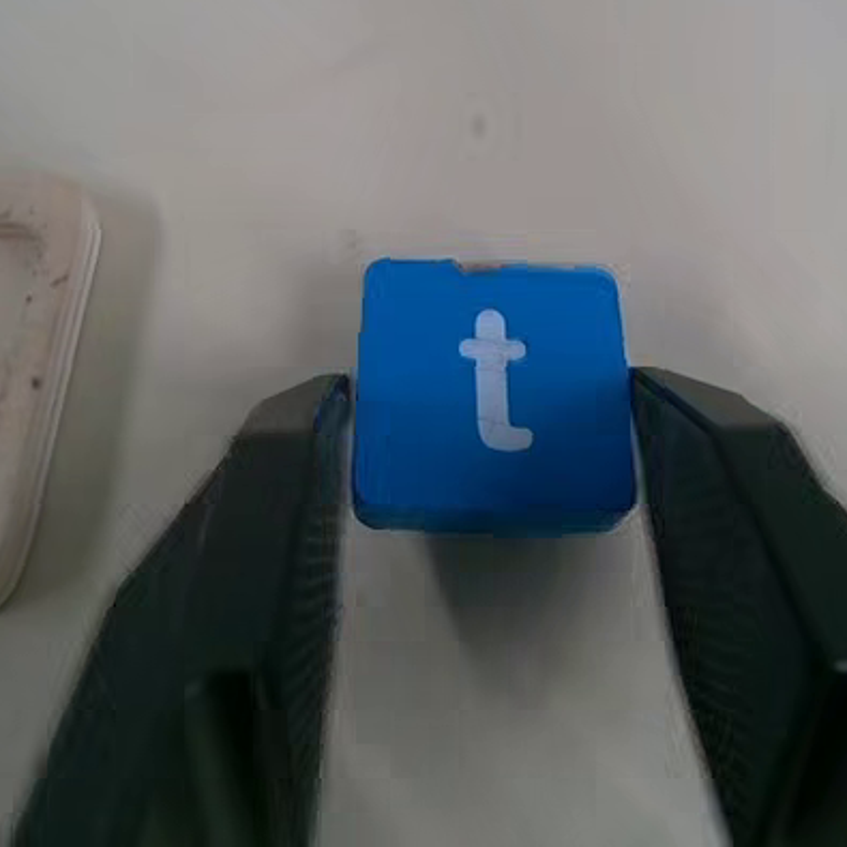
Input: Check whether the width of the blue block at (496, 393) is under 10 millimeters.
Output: No.
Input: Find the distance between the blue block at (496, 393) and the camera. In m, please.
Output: 0.10 meters.
